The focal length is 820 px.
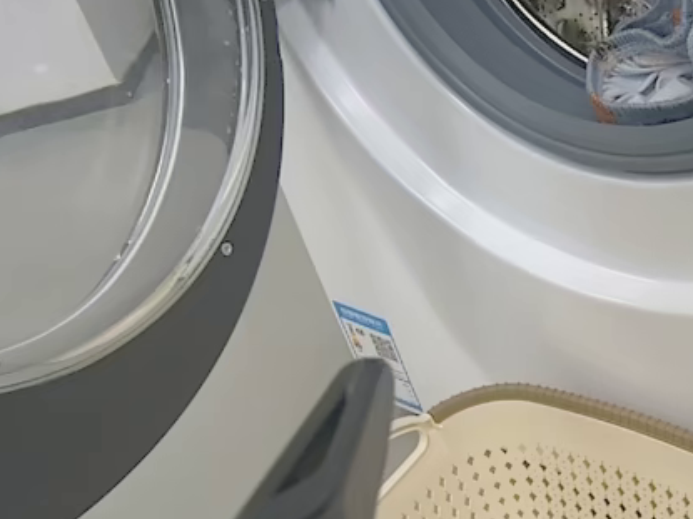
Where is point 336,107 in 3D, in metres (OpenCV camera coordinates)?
(-0.004, -0.094, 0.517)

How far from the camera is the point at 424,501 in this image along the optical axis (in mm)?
518

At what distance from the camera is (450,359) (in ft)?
1.93

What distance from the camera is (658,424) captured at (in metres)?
0.44

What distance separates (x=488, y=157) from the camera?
1.530 feet

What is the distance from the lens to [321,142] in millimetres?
552

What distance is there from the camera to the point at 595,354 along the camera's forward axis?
46.5 cm

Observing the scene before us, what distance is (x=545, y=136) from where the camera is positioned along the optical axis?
0.43 meters

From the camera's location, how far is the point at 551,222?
456 mm

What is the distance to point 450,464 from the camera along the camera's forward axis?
0.53m
